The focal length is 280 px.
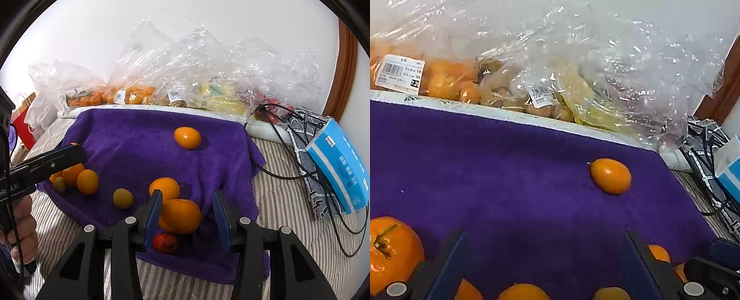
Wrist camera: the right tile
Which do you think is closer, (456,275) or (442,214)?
(456,275)

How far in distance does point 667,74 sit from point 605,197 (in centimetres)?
20.8

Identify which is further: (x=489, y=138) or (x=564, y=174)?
(x=564, y=174)

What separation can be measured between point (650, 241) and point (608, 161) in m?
0.087

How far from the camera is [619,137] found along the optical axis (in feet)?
1.018

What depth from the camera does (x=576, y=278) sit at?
0.589 ft

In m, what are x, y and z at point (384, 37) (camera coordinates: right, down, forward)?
(-0.188, -0.128, 0.248)

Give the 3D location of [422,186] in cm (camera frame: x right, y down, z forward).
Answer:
(-9.7, 2.6, 18.5)

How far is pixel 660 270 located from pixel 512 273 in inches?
4.31

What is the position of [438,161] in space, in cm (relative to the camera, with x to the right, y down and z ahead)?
(-9.2, 0.9, 20.7)

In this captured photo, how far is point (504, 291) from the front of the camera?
0.131 metres

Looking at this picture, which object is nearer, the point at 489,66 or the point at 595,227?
the point at 595,227

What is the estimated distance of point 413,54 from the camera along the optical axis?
10.15 inches

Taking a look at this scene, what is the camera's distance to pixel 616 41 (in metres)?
0.333

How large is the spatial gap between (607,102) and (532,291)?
9.58 inches

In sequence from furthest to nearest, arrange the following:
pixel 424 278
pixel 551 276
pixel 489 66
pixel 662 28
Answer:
pixel 662 28, pixel 489 66, pixel 551 276, pixel 424 278

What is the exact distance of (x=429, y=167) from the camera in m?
0.200

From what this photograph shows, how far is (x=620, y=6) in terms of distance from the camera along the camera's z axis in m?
0.395

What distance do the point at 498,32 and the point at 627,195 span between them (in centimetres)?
23.4

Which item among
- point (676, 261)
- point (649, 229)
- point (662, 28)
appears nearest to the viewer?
point (676, 261)

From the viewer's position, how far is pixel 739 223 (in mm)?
323

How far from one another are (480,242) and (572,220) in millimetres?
82

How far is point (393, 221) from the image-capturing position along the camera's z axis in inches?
4.72
